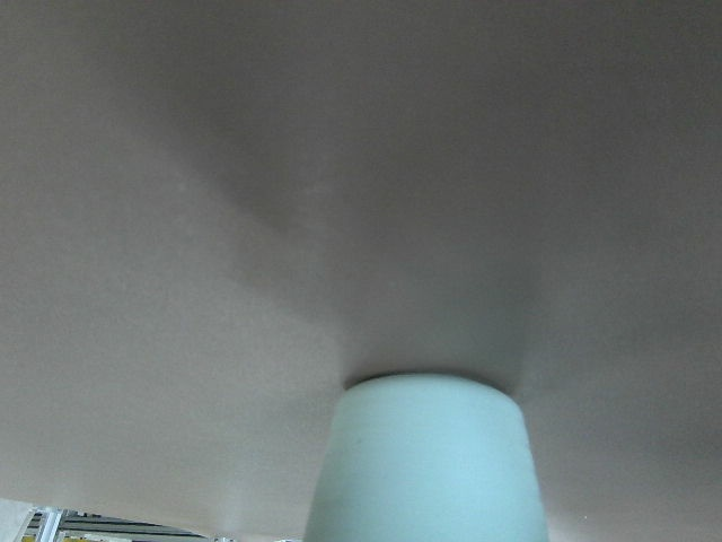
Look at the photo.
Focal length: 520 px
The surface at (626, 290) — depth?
100 millimetres
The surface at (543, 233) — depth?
87 millimetres
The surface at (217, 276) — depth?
110 millimetres
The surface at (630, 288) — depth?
100 millimetres
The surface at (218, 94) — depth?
68 millimetres
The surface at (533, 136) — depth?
69 millimetres
